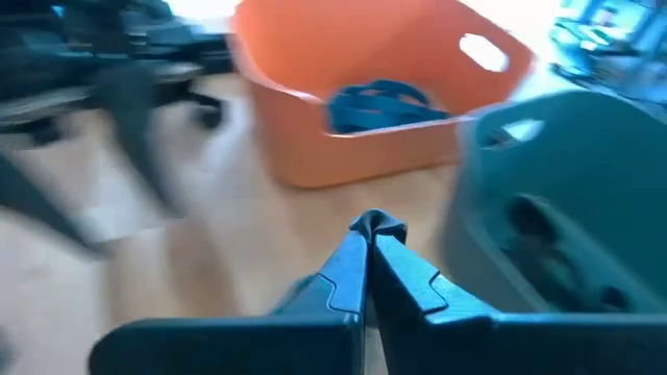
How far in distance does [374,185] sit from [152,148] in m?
0.216

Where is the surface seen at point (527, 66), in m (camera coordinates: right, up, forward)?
(0.177, 0.115, 0.316)

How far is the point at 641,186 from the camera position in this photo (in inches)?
10.98

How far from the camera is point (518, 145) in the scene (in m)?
0.293

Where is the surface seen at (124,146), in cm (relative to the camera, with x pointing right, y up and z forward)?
(-10.5, 2.0, 16.4)

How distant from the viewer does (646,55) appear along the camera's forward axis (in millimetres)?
2565

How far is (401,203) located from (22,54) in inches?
11.06

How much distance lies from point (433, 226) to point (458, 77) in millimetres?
201

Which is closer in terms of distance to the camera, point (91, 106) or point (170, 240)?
point (91, 106)

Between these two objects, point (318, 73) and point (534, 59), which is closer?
point (534, 59)

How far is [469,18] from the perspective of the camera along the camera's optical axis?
1.255 ft

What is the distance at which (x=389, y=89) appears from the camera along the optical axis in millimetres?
401

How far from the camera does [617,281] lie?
29.1 centimetres

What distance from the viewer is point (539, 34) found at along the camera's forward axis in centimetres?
299.2

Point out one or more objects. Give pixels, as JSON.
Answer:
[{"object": "dark rubber band", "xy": [376, 221]}]

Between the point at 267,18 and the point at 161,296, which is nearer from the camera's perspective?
the point at 161,296

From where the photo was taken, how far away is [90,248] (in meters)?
0.146

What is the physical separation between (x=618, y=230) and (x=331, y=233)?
0.838 feet
